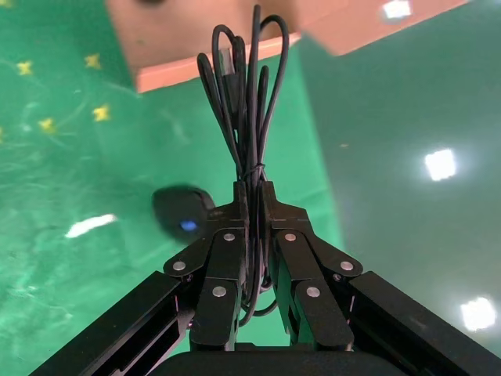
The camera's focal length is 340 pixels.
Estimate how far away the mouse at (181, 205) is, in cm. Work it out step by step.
True size: about 5.6 cm
Edge pixels: (169, 234), (190, 186)
Size in pixels = sqrt((190 - 169)^2 + (234 - 186)^2) = 52 px
Distance from the camera = focal length * true size / size in pixels = 340 * 5.6 / 52 = 36.6 cm
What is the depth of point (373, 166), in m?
0.473
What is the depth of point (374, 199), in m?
0.473
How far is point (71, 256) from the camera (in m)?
0.328
